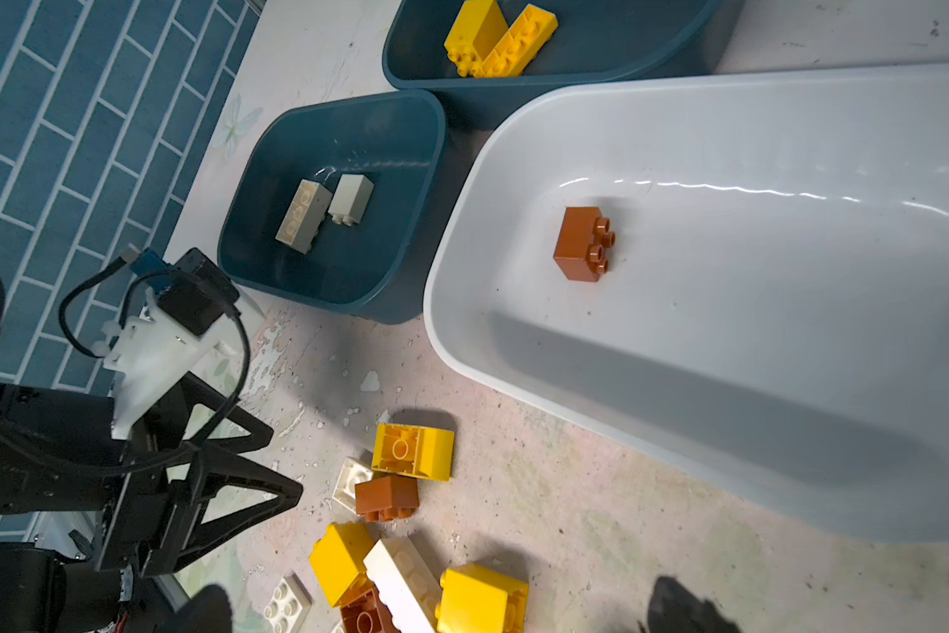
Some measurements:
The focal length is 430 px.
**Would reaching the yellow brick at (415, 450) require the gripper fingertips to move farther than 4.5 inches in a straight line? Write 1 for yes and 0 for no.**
1

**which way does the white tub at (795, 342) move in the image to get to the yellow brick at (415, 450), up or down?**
down

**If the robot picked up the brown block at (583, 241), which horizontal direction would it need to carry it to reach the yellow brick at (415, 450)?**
left

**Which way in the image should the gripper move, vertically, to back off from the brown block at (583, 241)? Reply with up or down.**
down

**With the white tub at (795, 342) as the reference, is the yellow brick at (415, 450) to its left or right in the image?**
left

